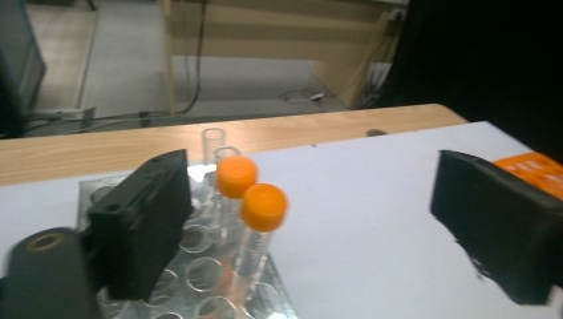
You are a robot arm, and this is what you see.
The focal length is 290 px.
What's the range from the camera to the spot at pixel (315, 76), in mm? 2331 mm
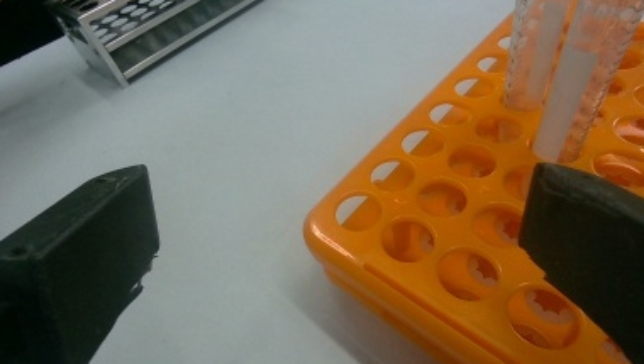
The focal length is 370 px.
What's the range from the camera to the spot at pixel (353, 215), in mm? 143 mm
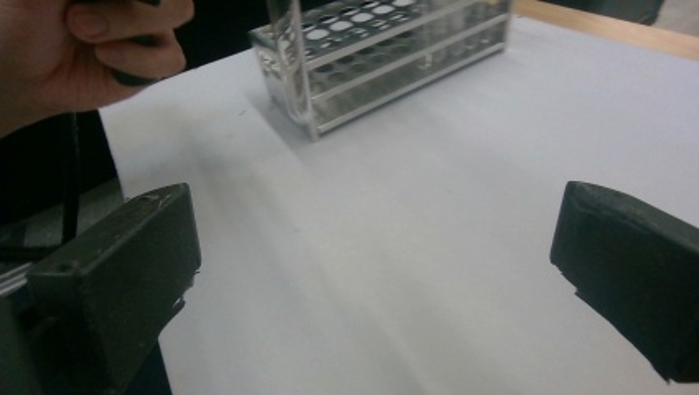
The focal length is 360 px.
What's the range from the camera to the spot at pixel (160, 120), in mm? 386 mm
